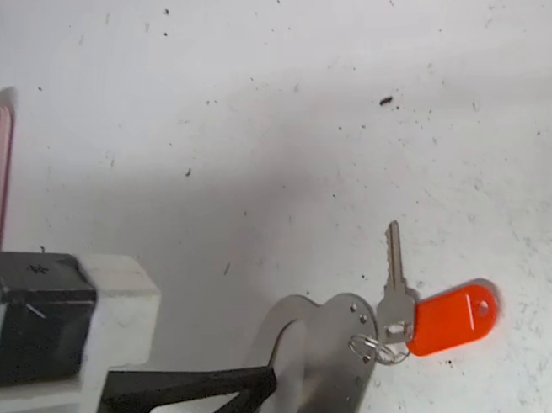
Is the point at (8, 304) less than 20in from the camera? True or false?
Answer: True
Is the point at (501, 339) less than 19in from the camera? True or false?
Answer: True
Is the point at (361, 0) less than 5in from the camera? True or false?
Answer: False
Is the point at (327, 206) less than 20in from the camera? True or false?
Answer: True
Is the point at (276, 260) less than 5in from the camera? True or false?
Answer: False
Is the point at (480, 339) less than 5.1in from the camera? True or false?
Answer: False
